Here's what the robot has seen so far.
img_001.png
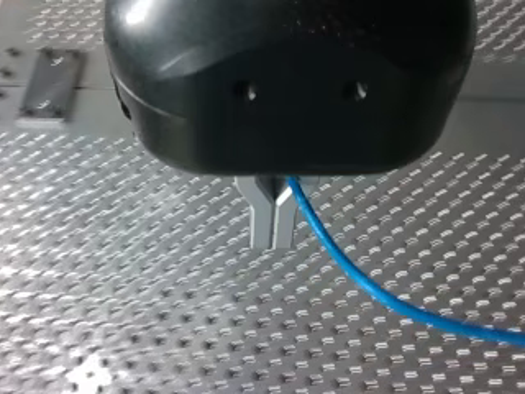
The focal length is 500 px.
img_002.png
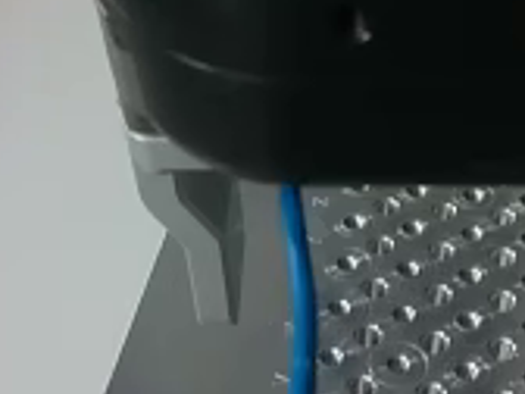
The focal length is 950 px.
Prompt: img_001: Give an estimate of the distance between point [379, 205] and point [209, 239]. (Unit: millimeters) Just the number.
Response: 153

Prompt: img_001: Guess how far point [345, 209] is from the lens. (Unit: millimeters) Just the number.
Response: 445

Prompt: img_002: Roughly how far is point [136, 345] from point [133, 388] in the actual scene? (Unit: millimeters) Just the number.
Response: 17

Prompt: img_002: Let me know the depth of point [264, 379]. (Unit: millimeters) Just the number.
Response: 273

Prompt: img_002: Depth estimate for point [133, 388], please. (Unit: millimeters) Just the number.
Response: 272

